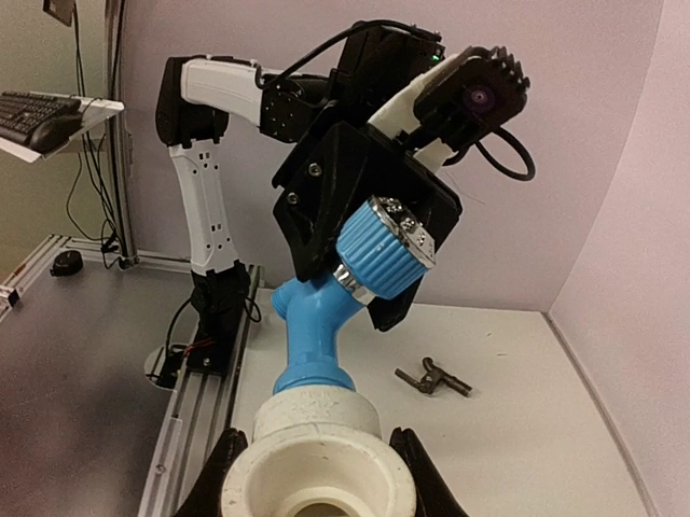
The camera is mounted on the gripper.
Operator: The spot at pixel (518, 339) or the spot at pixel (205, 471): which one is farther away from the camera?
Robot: spot at pixel (518, 339)
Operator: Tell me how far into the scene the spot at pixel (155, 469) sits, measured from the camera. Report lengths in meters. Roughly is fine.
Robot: 0.40
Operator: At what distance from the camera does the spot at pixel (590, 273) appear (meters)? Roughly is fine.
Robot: 0.75
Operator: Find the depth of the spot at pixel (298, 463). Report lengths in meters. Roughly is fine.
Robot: 0.07
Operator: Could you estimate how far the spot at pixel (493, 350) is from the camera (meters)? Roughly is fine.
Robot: 0.72
